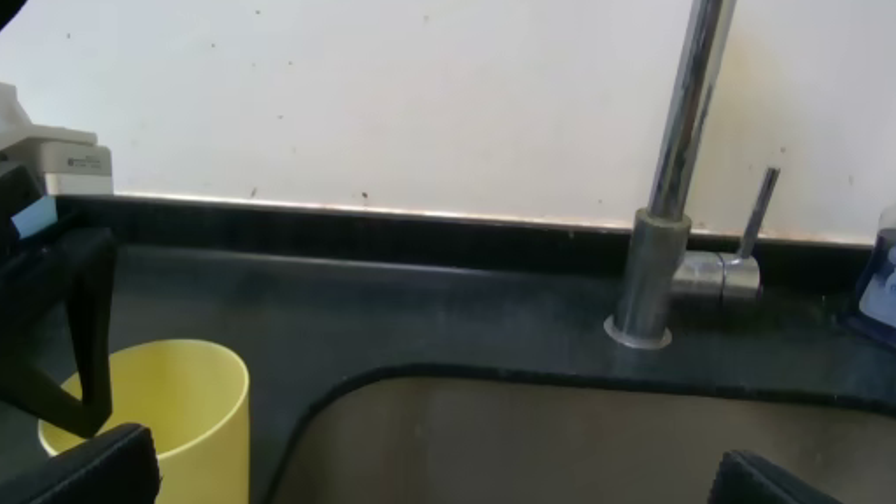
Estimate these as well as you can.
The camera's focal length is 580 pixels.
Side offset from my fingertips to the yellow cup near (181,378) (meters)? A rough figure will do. 0.12m left
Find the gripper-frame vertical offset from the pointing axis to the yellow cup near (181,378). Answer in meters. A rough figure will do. 0.09m down
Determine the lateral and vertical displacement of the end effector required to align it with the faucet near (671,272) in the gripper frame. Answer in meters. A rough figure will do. 0.16m right, then 0.12m down
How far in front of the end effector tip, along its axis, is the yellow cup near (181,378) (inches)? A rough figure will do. 5in
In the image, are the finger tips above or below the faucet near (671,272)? below
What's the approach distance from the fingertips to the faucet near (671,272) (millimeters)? 288mm
